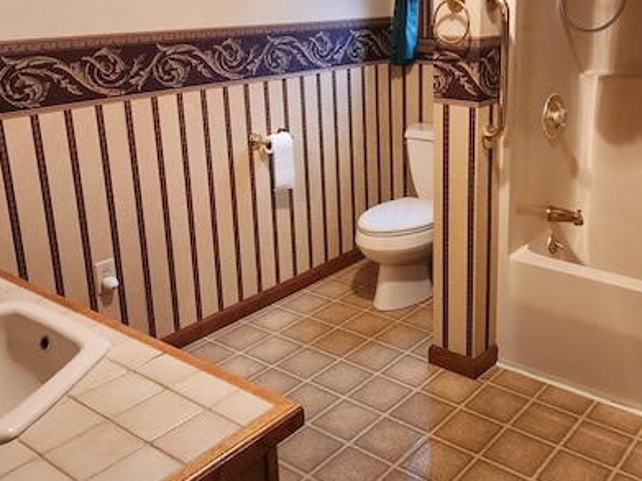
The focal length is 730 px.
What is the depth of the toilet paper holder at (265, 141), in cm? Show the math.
Endpoints: (247, 141), (289, 136)
Physical span ≈ 17.1 cm
Apparent span = √((289 − 247)² + (141 − 136)²) = 42 px
Depth = focal length × physical span ÷ apparent span = 730 × 17.1 ÷ 42 = 297.2 cm
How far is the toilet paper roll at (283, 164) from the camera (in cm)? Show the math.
Endpoints: (279, 130), (284, 190)
Physical span ≈ 25.2 cm
Apparent span = √((284 − 279)² + (190 − 130)²) = 60 px
Depth = focal length × physical span ÷ apparent span = 730 × 25.2 ÷ 60 = 306.6 cm
